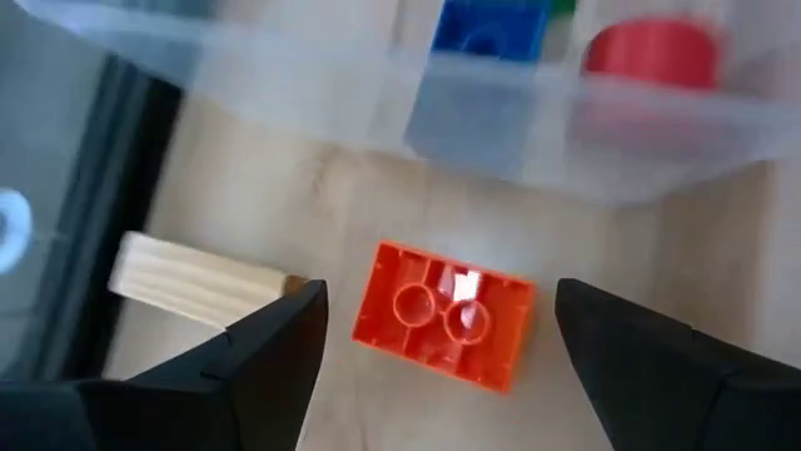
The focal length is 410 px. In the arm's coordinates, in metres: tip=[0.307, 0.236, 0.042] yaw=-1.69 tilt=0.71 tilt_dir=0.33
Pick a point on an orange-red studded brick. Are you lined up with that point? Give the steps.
Orange-red studded brick: at (441, 316)
Where the gripper would land if lowered straight down: (454, 304)
Gap right in the picture ~ -0.005 m
Gap up in the picture ~ -0.003 m
Picture right, in the arm's axes = (cos(yaw), sin(yaw)) = (cos(-1.69), sin(-1.69)) = (-0.119, -0.993)
Picture up, in the arm's axes = (-sin(yaw), cos(yaw)) = (0.993, -0.119)
Move = gap right * picture right + gap up * picture up = -0.005 * (-0.119, -0.993) + (-0.003) * (0.993, -0.119) = (-0.002, 0.005) m
Target = tip + move = (0.307, 0.236) + (-0.002, 0.005) = (0.305, 0.241) m
Length of the move = sqrt((-0.002)**2 + 0.005**2) = 0.005 m
Lined up (within 0.02 m)? 0.005 < 0.02, so yes
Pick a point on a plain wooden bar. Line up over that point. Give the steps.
Plain wooden bar: at (200, 277)
Where the gripper would land if lowered straight down: (454, 304)
Gap right in the picture ~ -0.096 m
Gap up in the picture ~ 0.014 m
Picture right, in the arm's axes = (cos(yaw), sin(yaw)) = (cos(-1.69), sin(-1.69)) = (-0.119, -0.993)
Picture up, in the arm's axes = (-sin(yaw), cos(yaw)) = (0.993, -0.119)
Move = gap right * picture right + gap up * picture up = -0.096 * (-0.119, -0.993) + 0.014 * (0.993, -0.119) = (0.025, 0.094) m
Target = tip + move = (0.307, 0.236) + (0.025, 0.094) = (0.332, 0.330) m
Length of the move = sqrt(0.025**2 + 0.094**2) = 0.097 m
Lined up before the move (within 0.02 m)? 0.097 >= 0.02, so no
